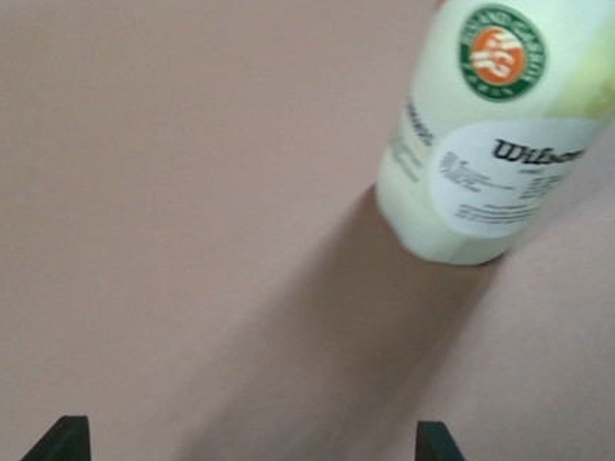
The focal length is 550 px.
**Question:** I'm checking: the can @ (512, 110) further than 80 millimetres from the camera?
**Answer:** yes

**Question:** I'm checking: the point at (7, 430) further than 100 millimetres from the camera?
**Answer:** yes

**Question:** I'm checking: the point at (22, 410) further than 170 millimetres from the camera?
**Answer:** yes

**Question:** I'm checking: the point at (474, 418) further than 340 millimetres from the camera?
**Answer:** no

**Question:** I'm checking: the point at (317, 230) further than 200 millimetres from the camera?
**Answer:** yes

**Question:** I'm checking: the point at (531, 176) further than 500 millimetres from the camera?
**Answer:** no

**Question:** At what distance from the camera does the point at (343, 407) appear in millimeters? Leave out the unit.
**Answer:** 224

